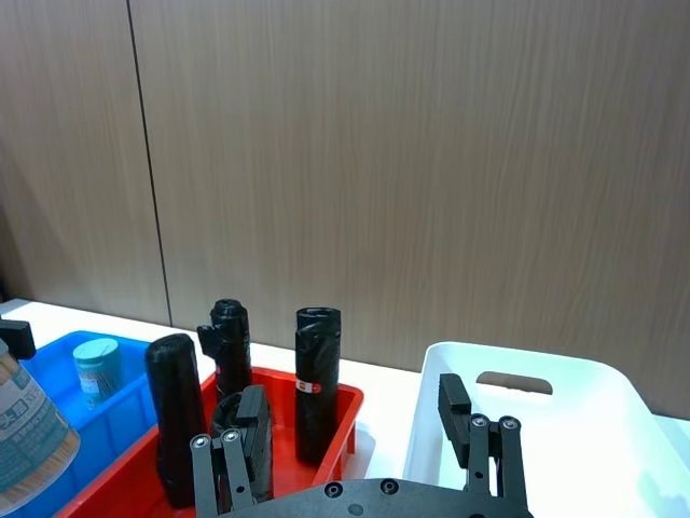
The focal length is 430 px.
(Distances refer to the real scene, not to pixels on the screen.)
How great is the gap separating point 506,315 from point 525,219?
13.0 centimetres

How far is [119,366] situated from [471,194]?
484 millimetres

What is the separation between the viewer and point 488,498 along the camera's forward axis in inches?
4.25

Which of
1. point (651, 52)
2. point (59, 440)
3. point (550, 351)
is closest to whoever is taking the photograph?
point (59, 440)

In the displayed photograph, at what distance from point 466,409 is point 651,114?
1.507 feet

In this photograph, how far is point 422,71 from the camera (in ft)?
1.645

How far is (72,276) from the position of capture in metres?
0.776

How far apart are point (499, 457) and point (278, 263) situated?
53.3 centimetres

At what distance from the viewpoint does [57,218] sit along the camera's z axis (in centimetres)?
74.4

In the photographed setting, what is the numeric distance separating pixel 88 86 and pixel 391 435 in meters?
0.667

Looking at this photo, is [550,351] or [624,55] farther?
[550,351]

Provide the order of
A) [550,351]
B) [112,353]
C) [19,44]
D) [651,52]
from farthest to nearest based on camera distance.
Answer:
[19,44] → [550,351] → [112,353] → [651,52]

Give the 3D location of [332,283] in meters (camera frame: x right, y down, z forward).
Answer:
(-0.015, 0.034, 0.622)

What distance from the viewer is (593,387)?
0.435 m

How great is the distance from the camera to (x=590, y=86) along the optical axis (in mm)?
453

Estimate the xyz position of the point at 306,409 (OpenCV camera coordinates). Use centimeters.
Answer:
(-3.7, 15.1, 42.7)

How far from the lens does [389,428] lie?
0.507 meters

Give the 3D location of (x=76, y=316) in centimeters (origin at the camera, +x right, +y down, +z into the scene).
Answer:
(-49.1, 10.5, 77.5)

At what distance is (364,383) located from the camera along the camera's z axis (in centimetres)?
59.6

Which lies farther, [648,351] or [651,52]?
[648,351]

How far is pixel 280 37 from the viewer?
21.28 inches

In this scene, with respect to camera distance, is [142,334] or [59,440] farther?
[142,334]

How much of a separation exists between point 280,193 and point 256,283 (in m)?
0.150
